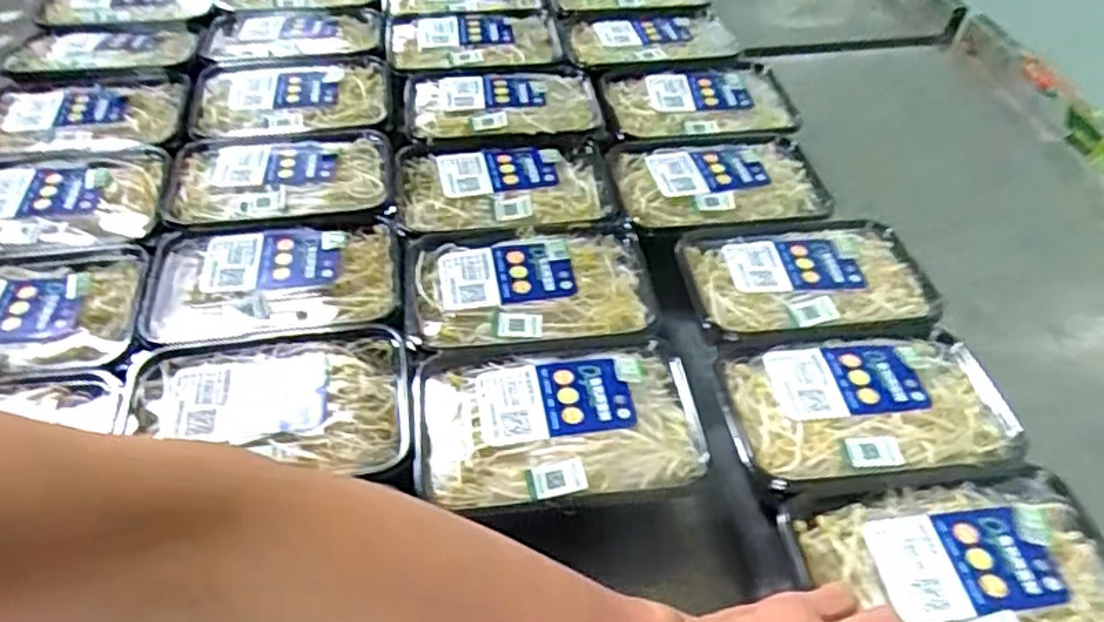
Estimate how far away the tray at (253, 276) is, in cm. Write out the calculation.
Endpoints: (144, 295), (400, 276)
Real span ~ 20.0 cm
Span in the image = sqrt((400 - 144)**2 + (295 - 276)**2) = 257 px
Focal length ~ 780 px
Depth = focal length * real span / span in the image = 780 * 20.0 / 257 = 60.7 cm
